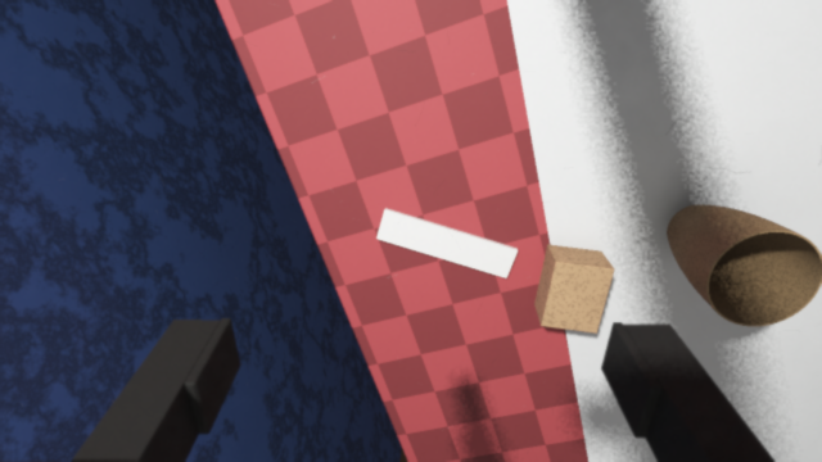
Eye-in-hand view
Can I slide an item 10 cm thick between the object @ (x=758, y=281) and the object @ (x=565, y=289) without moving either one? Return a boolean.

False

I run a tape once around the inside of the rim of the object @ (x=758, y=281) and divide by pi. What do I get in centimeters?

7 cm

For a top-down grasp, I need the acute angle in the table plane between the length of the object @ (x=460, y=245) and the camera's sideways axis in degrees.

16°

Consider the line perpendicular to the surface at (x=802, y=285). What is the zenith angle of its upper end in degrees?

89°

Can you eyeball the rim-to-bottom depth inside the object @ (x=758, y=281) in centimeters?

9 cm

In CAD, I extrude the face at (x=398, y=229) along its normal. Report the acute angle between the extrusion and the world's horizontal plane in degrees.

90°

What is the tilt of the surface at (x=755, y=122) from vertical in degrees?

90°

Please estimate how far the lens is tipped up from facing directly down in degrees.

21°

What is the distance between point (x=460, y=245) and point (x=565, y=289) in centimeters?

10 cm

